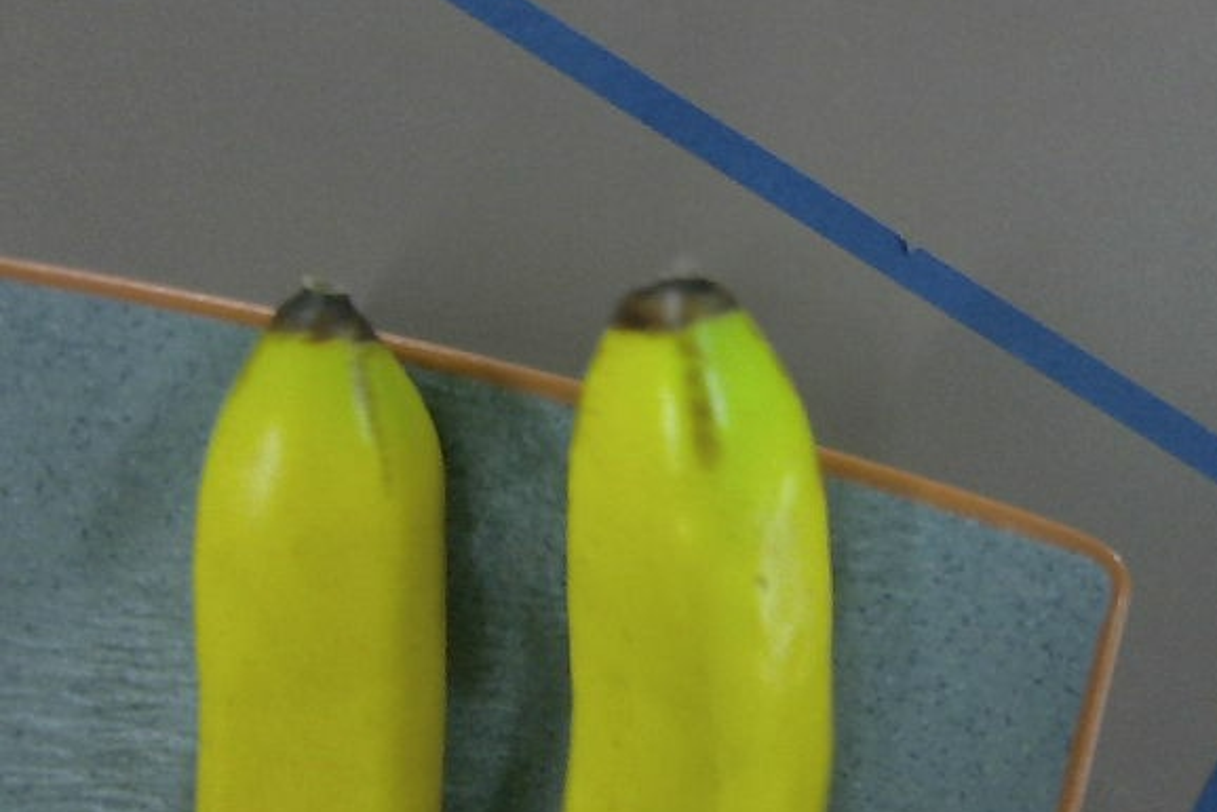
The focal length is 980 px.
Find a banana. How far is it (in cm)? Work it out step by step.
Position in the image: (321, 505)
Edge pixels: (194, 604), (443, 607)
Size in the image = sqrt((443 - 194)^2 + (607 - 604)^2) = 249 px
Actual size: about 3.8 cm
Distance from the camera = focal length * actual size / size in the image = 980 * 3.8 / 249 = 15.0 cm
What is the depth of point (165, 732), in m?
0.18
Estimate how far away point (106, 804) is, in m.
0.18
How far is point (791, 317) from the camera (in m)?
0.23
